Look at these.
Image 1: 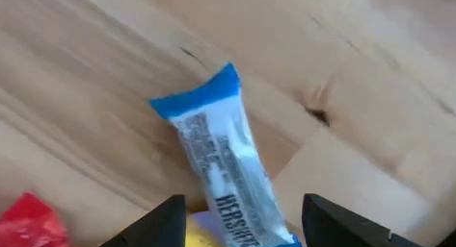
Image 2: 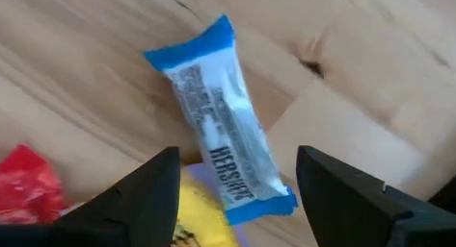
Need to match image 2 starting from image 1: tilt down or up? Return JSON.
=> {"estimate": "down"}
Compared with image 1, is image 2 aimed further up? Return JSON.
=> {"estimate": "no"}
